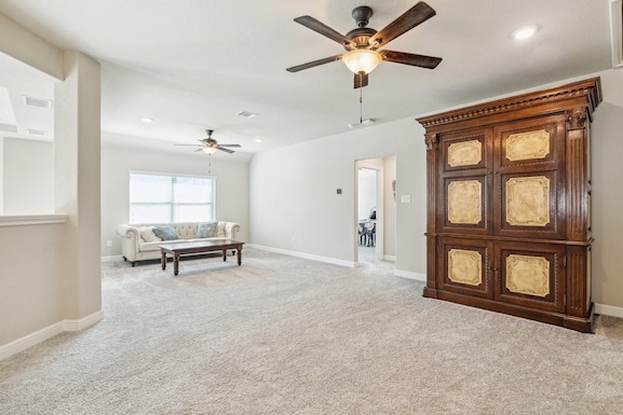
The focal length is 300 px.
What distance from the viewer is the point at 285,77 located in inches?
135

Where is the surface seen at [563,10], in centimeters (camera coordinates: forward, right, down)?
(217, 190, -149)

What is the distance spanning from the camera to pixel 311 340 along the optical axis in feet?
8.67

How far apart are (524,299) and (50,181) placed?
8.44 m

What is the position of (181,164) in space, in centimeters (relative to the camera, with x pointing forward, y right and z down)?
(756, -325, -109)

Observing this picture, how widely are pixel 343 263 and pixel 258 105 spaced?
340cm

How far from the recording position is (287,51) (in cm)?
284

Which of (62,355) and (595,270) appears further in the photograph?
(595,270)

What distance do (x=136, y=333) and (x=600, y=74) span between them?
18.0 feet

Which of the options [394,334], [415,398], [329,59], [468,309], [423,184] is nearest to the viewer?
[415,398]

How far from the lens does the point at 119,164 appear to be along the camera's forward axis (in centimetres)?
660

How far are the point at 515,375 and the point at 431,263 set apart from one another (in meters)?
1.88

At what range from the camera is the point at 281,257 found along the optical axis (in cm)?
694

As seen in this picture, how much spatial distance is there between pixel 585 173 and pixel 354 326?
2.65 metres

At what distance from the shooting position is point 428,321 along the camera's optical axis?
9.97ft

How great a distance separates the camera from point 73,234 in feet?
9.47

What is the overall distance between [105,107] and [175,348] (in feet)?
12.7

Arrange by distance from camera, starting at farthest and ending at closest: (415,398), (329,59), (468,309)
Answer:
(468,309), (329,59), (415,398)

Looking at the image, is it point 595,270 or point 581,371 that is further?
point 595,270

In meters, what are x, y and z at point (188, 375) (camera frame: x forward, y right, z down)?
(2.10, -0.86, 1.18)

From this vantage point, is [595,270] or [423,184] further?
[423,184]

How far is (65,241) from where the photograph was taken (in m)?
2.90

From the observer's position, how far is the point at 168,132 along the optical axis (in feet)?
19.7
